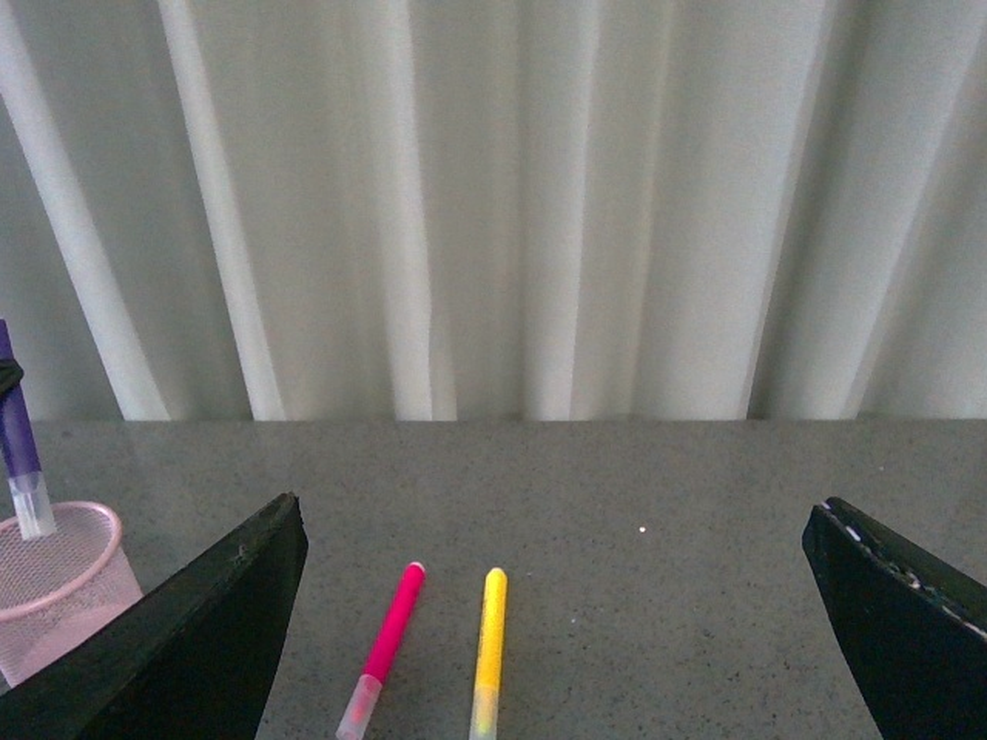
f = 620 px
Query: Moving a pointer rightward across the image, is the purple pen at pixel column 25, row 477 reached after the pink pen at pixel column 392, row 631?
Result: no
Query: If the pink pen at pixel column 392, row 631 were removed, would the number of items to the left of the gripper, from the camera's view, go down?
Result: yes
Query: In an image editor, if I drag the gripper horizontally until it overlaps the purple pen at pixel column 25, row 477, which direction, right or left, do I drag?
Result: left
